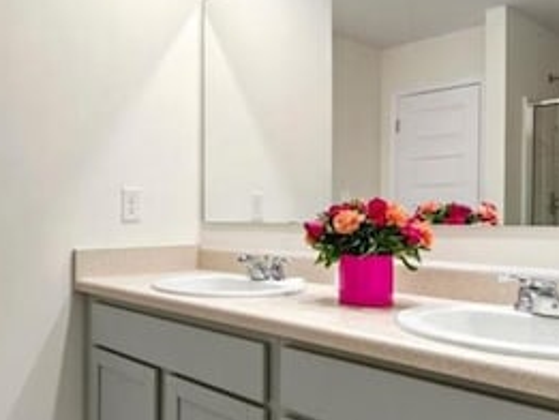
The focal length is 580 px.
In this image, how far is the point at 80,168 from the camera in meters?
1.90

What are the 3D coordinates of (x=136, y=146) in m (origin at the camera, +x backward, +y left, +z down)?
(-2.07, 0.54, -0.23)

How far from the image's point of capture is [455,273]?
5.31 feet

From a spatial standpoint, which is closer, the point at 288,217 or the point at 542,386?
the point at 542,386

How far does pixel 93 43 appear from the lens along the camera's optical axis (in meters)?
1.94

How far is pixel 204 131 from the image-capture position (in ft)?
7.52

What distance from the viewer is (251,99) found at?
2.17 metres

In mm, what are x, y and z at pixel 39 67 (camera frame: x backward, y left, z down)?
(-1793, 782, -460)

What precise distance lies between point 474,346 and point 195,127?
1536 millimetres

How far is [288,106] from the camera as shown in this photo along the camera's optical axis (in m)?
2.09

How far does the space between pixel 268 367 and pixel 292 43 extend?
120cm

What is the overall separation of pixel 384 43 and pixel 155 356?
1151 millimetres

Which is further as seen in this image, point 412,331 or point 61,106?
point 61,106

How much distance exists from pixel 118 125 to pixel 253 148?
50 cm

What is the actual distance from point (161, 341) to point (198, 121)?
102 centimetres

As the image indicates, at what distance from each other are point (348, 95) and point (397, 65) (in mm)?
177

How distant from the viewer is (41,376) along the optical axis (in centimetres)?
179

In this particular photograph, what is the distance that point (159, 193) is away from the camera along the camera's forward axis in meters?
2.16

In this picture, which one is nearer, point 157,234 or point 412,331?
point 412,331

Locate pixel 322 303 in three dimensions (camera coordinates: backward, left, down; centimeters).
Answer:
(-152, -10, 24)

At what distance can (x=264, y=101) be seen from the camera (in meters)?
2.14

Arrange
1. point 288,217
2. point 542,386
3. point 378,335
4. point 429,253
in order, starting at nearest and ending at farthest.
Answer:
point 542,386 < point 378,335 < point 429,253 < point 288,217

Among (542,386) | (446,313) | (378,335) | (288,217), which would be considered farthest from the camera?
(288,217)
